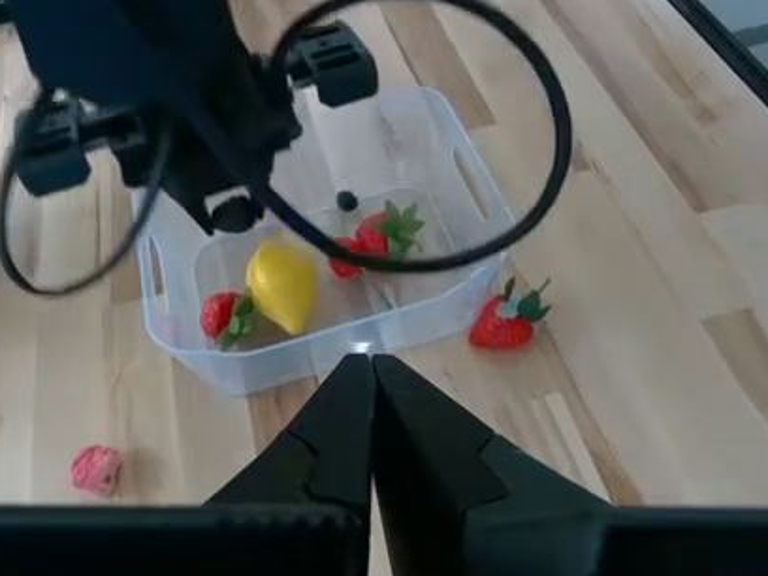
Q1. Ignoring horizontal offset, is the strawberry at pixel (501, 330) down or up from the container at pixel (384, 149) in the frame?
[A] down
[B] up
A1. [A] down

Q2. Would the yellow toy lemon be close enough for the gripper if its fingertips can move just 470 mm?
[A] Yes
[B] No
A2. [A] Yes

Q3. Where is the strawberry at pixel (501, 330) relative to the yellow toy lemon in the image, left or right?
[A] left
[B] right
A3. [B] right

Q4. in this photo, which way does the strawberry at pixel (501, 330) have to slide to end up at the container at pixel (384, 149): right or left?
[A] left
[B] right
A4. [A] left

Q5. Would the fingertips end up beyond the strawberry at pixel (501, 330) if the gripper moved forward exactly 470 mm?
[A] Yes
[B] No
A5. [A] Yes

Q6. Advancing 800 mm: do the gripper fingertips pass the container at pixel (384, 149)?
[A] Yes
[B] No
A6. [A] Yes

